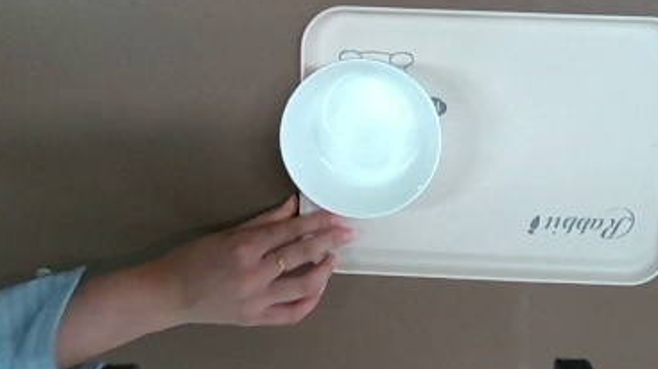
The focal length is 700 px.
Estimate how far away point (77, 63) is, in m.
0.567
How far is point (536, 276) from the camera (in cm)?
57.8
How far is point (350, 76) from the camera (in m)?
0.527
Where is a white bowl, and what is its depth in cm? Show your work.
Pixel: (359, 138)
Endpoints: (280, 138), (440, 138)
Apparent size = 440 - 280 = 160 px
Real size ≈ 12.5 cm
Depth = focal length · real size / apparent size = 700 · 12.5 / 160 = 54.7 cm
